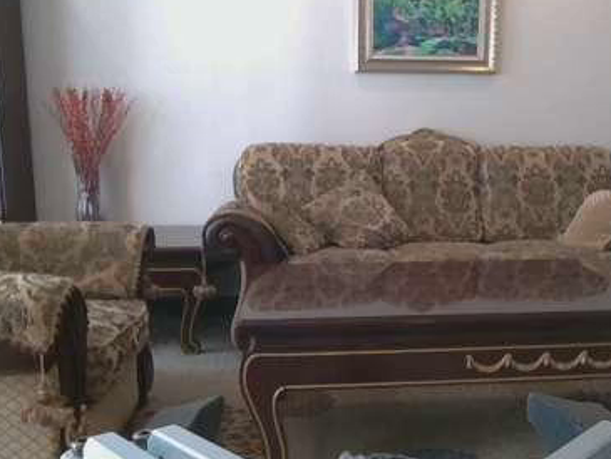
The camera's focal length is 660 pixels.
- Who's closer to the camera, the spot at (323,347) or the spot at (487,270)?
- The spot at (323,347)
- How far would I have to move to get from the spot at (169,168) to the spot at (250,206) in a straight line?
- Approx. 0.9 meters
- If you stretched a string from the spot at (213,382) straight to the spot at (5,86), how long would it be?
- Approx. 1.9 meters
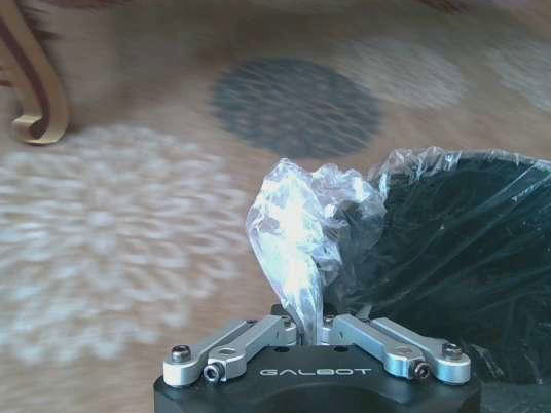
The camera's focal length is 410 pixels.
- Who's closer to the camera, the spot at (277,248) or the spot at (5,351)?
- The spot at (277,248)
- How far would I have to move to get from the spot at (64,148) to the spot at (74,283) in a straight line?
- Approx. 0.3 meters
- If you stretched a string from the spot at (113,286) straight to the spot at (277,248), how long would it be?
- Approx. 0.4 meters
